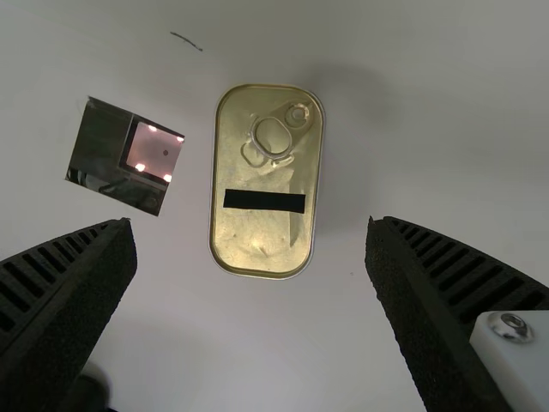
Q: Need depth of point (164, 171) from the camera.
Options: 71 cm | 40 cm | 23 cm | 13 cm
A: 23 cm
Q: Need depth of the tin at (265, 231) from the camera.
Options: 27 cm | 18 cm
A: 18 cm
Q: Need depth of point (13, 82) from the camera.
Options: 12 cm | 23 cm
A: 23 cm
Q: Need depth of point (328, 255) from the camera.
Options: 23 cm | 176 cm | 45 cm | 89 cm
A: 23 cm
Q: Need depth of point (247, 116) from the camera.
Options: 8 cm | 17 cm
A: 17 cm
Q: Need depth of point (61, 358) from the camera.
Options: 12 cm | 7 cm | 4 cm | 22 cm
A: 7 cm
